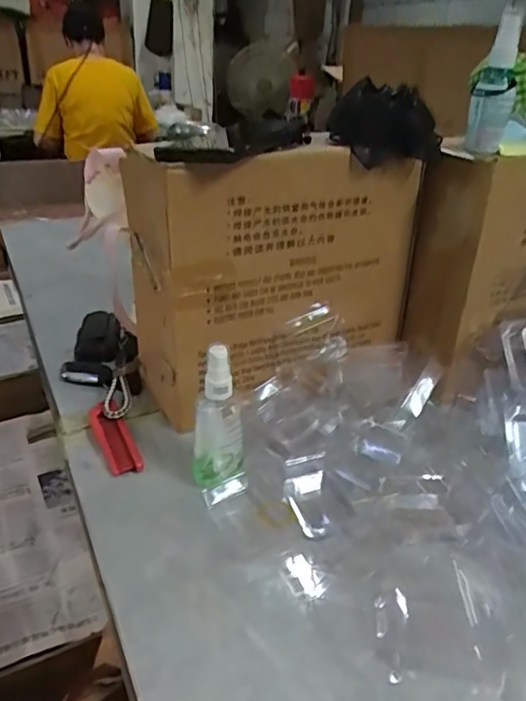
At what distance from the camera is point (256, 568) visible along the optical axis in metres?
0.43

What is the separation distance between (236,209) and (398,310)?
251 mm

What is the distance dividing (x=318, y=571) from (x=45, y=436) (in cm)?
86.4

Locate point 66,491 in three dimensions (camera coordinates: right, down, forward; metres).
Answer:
(-0.359, 0.257, 1.023)

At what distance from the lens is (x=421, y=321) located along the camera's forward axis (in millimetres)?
637

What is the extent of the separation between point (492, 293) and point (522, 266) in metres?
0.04

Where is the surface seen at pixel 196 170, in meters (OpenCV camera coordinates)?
(-0.055, -0.149, 0.465)

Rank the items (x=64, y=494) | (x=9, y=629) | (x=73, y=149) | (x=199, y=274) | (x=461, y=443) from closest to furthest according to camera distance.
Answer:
(x=199, y=274)
(x=461, y=443)
(x=9, y=629)
(x=64, y=494)
(x=73, y=149)

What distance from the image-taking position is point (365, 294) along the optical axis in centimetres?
62.3

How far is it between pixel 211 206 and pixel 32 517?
703 mm

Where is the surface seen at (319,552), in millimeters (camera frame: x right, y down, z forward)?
(45, 161, 446)

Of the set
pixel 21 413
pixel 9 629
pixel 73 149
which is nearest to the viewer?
pixel 9 629

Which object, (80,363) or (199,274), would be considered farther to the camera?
(80,363)

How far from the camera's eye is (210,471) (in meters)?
0.51

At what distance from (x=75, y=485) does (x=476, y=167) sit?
0.49 metres

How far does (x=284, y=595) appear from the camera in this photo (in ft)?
1.35

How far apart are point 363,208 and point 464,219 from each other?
0.10 metres

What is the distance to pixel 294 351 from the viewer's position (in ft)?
2.01

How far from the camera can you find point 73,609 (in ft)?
2.63

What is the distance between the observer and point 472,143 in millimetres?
571

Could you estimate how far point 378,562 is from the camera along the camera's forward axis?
0.44 metres

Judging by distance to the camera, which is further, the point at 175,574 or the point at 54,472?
the point at 54,472

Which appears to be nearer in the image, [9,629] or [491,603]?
[491,603]
